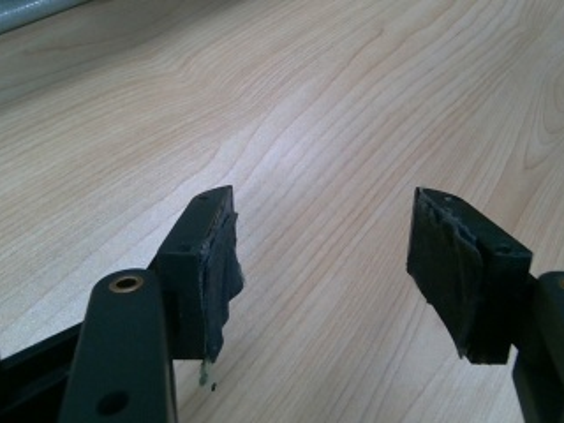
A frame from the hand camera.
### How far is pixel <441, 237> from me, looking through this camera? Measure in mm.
About 87 millimetres

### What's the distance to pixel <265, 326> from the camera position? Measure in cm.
About 15.1 centimetres

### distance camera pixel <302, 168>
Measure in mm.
About 190 millimetres

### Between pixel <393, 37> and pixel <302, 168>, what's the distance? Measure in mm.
About 136 millimetres

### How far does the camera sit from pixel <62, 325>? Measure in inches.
About 5.2 inches

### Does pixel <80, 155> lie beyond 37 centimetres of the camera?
No

